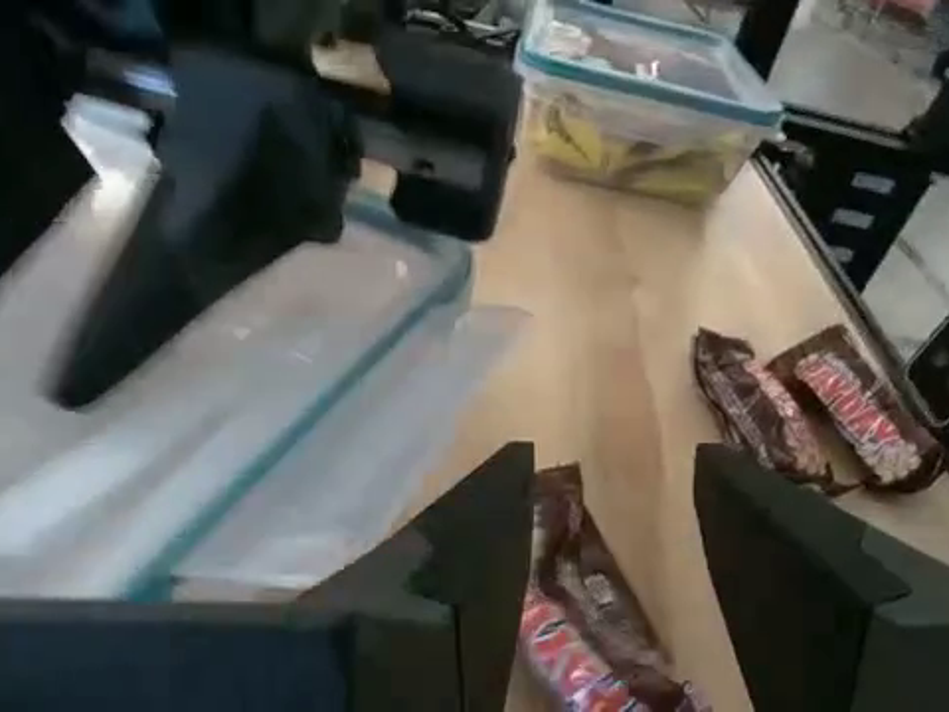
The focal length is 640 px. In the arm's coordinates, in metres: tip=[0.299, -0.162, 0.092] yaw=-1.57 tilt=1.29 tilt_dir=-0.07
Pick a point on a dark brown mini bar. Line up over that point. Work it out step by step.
Dark brown mini bar: pixel (580, 614)
Where the gripper would land: below the picture
Error right in the picture ≈ 0.014 m
Error up in the picture ≈ 0.021 m
Picture right, in the arm's axes = (cos(yaw), sin(yaw)) = (cos(-1.57), sin(-1.57)) = (0.001, -1.000)
Picture up, in the arm's axes = (-sin(yaw), cos(yaw)) = (1.000, 0.001)
Move = error right * picture right + error up * picture up = 0.014 * (0.001, -1.000) + 0.021 * (1.000, 0.001) = (0.021, -0.014) m
Goal = tip + move = (0.299, -0.162) + (0.021, -0.014) = (0.320, -0.176) m
Distance to move = sqrt(0.021^2 + (-0.014)^2) = 0.025 m
Lined up before moving (within 0.02 m)? 0.025 >= 0.02, so no
